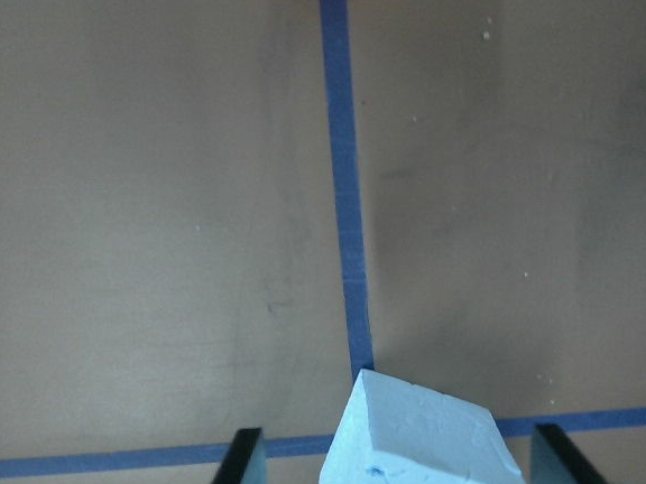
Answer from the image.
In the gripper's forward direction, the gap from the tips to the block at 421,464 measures 1.2 cm.
